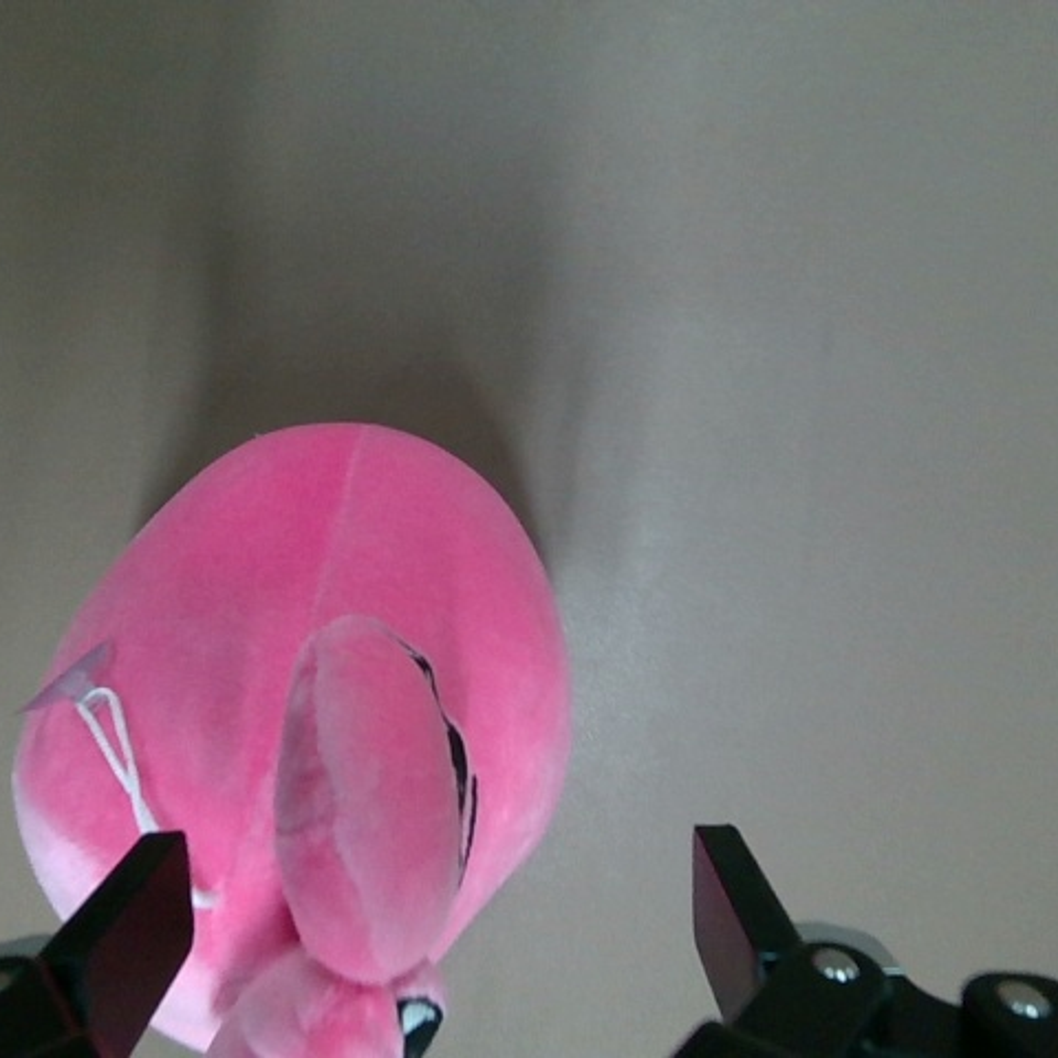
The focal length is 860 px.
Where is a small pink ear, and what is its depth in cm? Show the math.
Pixel: (369, 794)
Edge pixels: (368, 618), (368, 981)
Size in the image = 981 - 618 = 363 px
Physical size ≈ 6.1 cm
Distance = focal length · physical size / size in the image = 860 · 6.1 / 363 = 14.5 cm
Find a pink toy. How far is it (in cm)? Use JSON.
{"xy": [309, 677], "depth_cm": 14.6}
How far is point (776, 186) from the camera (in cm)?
30.1
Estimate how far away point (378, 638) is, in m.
0.155
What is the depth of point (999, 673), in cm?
31.8
